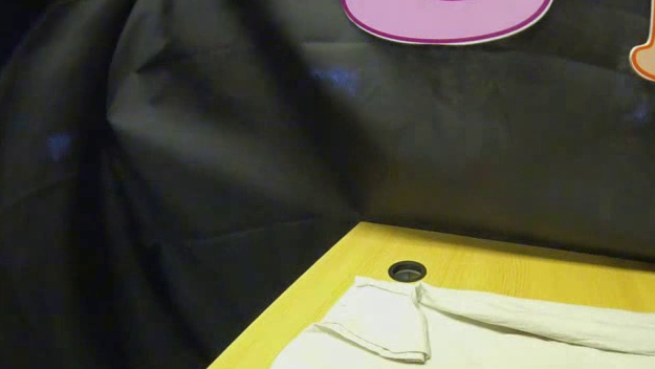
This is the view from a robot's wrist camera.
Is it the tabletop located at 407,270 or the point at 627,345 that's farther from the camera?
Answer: The tabletop located at 407,270.
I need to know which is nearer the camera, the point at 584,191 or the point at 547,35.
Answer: The point at 547,35.
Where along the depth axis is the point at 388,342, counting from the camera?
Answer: About 28.8 centimeters.
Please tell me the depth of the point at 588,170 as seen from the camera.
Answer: About 31.1 centimeters.
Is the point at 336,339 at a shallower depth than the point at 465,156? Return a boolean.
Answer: True
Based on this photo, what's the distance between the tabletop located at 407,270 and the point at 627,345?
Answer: About 29.2 centimeters.
